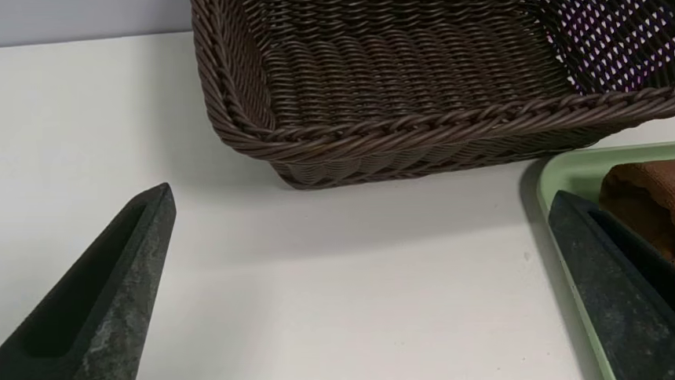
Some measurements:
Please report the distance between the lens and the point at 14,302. 29.5 cm
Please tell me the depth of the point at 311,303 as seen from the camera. 30.3 cm
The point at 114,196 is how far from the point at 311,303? 15.3 cm
